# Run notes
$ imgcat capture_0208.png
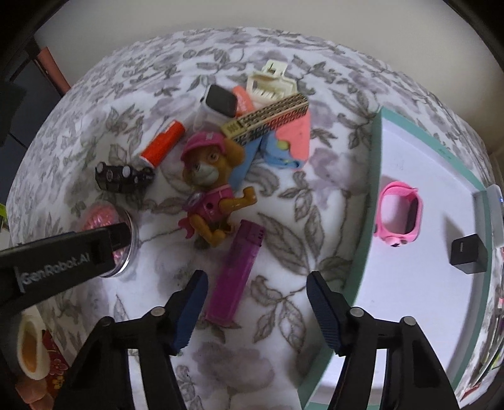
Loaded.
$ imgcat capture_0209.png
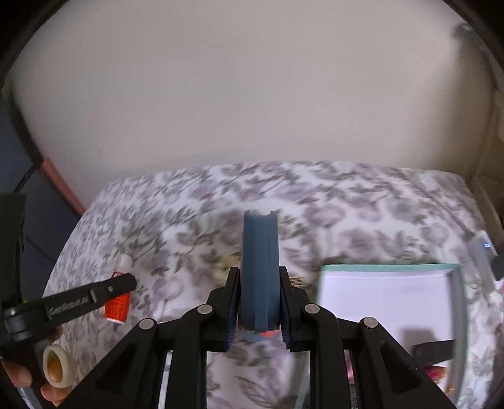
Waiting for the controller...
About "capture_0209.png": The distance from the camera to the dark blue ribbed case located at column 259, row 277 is 0.088 meters.
